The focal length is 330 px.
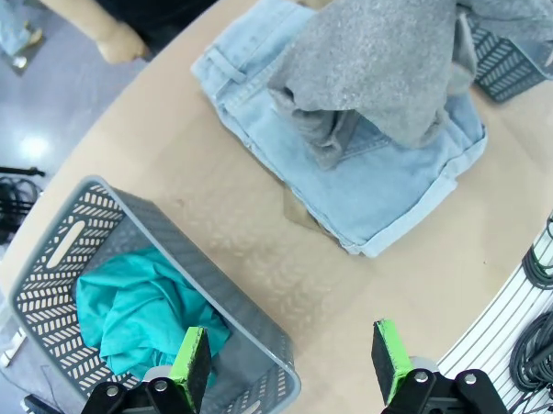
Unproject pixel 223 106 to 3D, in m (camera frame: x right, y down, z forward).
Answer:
(-0.061, -0.116, 0.373)

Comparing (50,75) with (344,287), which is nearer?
(344,287)

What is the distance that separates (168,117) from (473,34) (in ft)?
1.375

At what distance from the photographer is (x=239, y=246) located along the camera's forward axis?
1.356 feet

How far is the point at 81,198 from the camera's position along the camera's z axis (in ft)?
1.005

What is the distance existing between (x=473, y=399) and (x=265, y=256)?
35.0 cm

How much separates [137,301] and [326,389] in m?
0.273

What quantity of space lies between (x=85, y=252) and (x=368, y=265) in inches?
14.54

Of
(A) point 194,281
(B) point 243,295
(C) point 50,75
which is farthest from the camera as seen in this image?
(C) point 50,75

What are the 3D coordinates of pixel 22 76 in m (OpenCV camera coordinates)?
(-1.274, -0.659, 1.236)

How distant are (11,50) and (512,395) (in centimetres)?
231.7

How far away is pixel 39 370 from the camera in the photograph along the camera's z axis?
4.091 ft

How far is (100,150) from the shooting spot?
418 mm

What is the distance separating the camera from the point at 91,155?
418 mm

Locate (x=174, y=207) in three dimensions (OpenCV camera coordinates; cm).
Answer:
(-13.0, 0.0, 41.5)

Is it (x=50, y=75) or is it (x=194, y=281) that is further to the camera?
(x=50, y=75)

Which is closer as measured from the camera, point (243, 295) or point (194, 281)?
point (194, 281)

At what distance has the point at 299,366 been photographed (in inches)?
16.00

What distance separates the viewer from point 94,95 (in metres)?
1.221

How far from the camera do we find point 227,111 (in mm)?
376

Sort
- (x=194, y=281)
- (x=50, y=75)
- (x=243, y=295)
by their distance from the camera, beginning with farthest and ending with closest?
(x=50, y=75), (x=243, y=295), (x=194, y=281)

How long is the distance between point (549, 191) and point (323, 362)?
0.445 meters

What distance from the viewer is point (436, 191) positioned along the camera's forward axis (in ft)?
1.175
